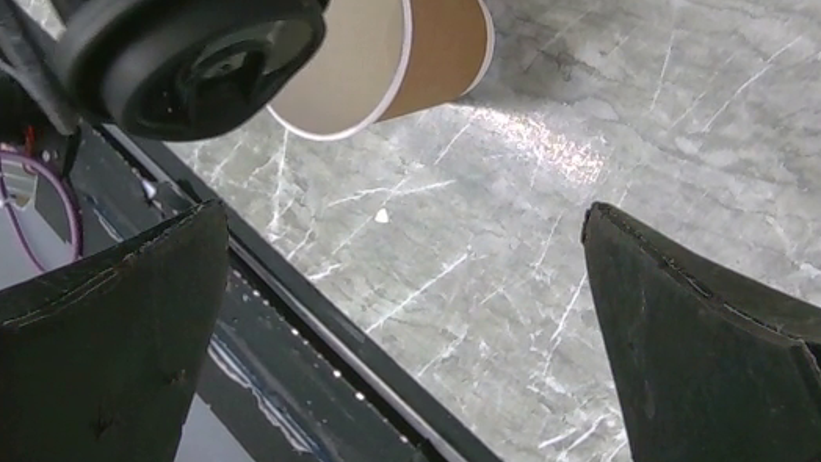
**Find: distance between gripper tips and the tan paper cup at (408, 46).
a) 8.9 cm
b) 17.8 cm**
a

